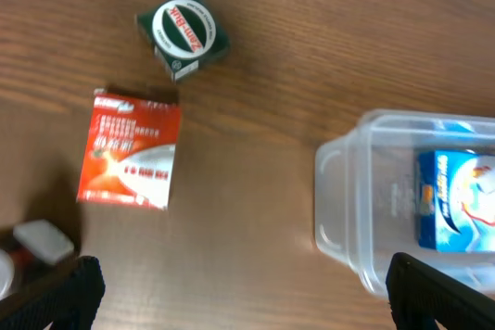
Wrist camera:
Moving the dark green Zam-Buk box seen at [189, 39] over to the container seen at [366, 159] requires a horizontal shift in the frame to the right.
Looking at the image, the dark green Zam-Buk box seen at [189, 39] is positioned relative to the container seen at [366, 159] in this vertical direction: up.
